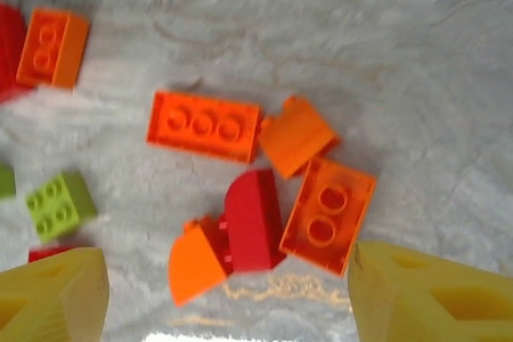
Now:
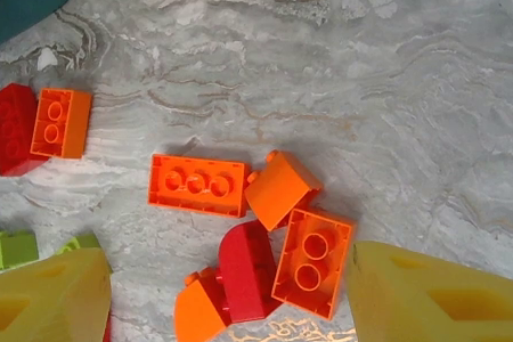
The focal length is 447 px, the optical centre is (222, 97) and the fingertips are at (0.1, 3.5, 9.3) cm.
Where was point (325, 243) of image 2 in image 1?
[343, 196]
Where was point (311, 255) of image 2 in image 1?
[327, 208]
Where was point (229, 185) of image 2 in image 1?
[239, 129]
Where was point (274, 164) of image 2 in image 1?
[290, 112]
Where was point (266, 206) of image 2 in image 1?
[278, 155]
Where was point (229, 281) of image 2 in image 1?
[234, 229]
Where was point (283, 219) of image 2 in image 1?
[298, 169]
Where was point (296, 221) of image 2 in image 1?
[312, 173]
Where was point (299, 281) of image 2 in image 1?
[311, 234]
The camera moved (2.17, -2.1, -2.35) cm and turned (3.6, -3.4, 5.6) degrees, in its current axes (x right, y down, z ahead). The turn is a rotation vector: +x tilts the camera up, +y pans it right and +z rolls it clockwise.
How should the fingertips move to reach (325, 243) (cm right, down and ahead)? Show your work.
In image 1: (343, 196)
Lens distortion: small
Without the rotation = (343, 196) rotated by (-3.6, 3.4, -5.6) degrees = (385, 214)
Parallax in x = 385 - 325 = 60 px
Pixels from centre = 385 - 222 = 163 px
Depth = (focal length · move right - pixels from centre · move ahead) / parallax = (447 · 2.17 - 163 · (-2.35)) / 60 = (969.99 - (-383.05)) / 60 = 1353.04 / 60 = 22.6 cm
Right of the camera = (x - centre x) · depth / focal length = (325 - 222) · 22.6 / 447 = 5.2 cm
Down from the camera = (y - centre y) · depth / focal length = (243 - 97) · 22.6 / 447 = 7.4 cm
Offset = (right, down, depth) - fingertips = (5.2, 7.4, 22.6) - (0.1, 3.5, 9.3) = (5.1, 3.9, 13.3) cm
Between the fingers? no
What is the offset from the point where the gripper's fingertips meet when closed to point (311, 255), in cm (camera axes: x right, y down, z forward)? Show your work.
In image 1: (327, 208)
Lens distortion: small
Without the rotation = (327, 208) rotated by (-3.6, 3.4, -5.6) degrees = (370, 228)
Parallax in x = 370 - 311 = 59 px
Pixels from centre = 370 - 222 = 148 px
Depth = (focal length · move right - pixels from centre · move ahead) / parallax = (447 · 2.17 - 148 · (-2.35)) / 59 = (969.99 - (-347.8)) / 59 = 1317.79 / 59 = 22.3 cm
Right of the camera = (x - centre x) · depth / focal length = (311 - 222) · 22.3 / 447 = 4.4 cm
Down from the camera = (y - centre y) · depth / focal length = (255 - 97) · 22.3 / 447 = 7.9 cm
Offset = (right, down, depth) - fingertips = (4.4, 7.9, 22.3) - (0.1, 3.5, 9.3) = (4.3, 4.4, 13.0) cm
Between the fingers? no
